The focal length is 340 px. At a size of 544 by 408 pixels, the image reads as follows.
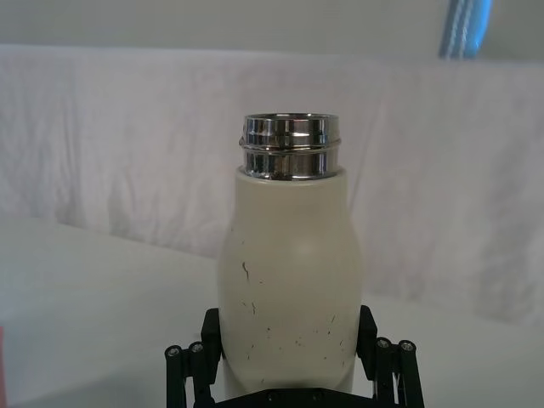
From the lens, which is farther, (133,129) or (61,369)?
(133,129)

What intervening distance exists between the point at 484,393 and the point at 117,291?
1.337 feet

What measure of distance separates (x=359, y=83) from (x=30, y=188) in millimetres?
677

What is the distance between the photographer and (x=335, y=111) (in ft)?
1.507

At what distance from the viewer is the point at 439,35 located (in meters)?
0.591

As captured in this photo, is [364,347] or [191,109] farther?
[191,109]

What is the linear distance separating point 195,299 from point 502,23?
2.160ft

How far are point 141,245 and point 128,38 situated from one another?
1.905ft

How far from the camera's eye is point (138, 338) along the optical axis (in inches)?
13.38

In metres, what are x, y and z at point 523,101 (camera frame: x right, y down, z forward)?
(0.294, -0.128, 0.394)

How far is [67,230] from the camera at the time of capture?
1.899 ft

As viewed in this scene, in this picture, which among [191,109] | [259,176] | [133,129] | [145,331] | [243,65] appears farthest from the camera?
[133,129]

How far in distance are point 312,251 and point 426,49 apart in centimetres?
62.7

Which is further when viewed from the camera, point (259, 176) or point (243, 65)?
point (243, 65)

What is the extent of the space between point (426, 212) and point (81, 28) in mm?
944

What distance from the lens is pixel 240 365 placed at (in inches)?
5.78

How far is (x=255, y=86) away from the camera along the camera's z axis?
0.488m

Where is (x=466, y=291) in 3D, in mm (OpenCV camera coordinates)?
(270, 117, 470)

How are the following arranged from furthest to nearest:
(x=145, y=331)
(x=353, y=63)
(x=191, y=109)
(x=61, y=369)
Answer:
(x=191, y=109), (x=353, y=63), (x=145, y=331), (x=61, y=369)

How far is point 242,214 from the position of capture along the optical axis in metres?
0.135

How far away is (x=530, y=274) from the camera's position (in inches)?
17.34

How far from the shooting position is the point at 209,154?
0.543 meters

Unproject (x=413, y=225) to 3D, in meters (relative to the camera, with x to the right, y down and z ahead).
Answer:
(0.193, 0.023, 0.467)
